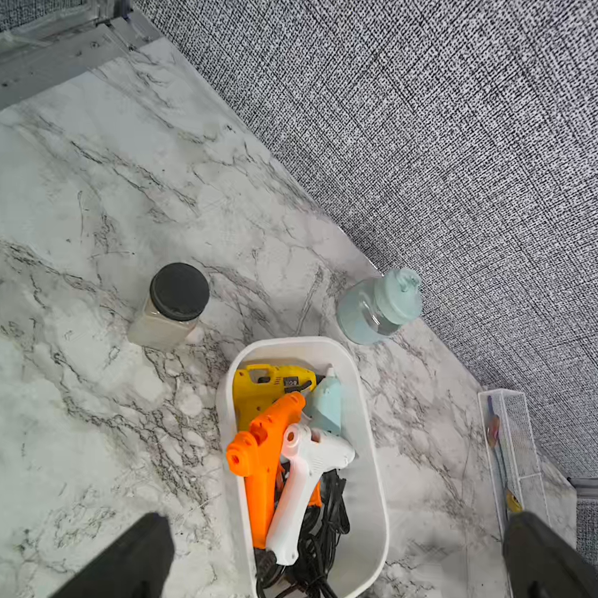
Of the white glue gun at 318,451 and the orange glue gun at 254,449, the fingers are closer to the orange glue gun.
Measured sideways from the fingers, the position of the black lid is 12.1 centimetres to the left.
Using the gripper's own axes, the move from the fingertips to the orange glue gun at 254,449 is 6.4 centimetres to the left, 13.2 centimetres down and 16.0 centimetres forward.
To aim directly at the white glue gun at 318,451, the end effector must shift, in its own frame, down.
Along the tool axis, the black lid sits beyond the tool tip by 20.3 centimetres.
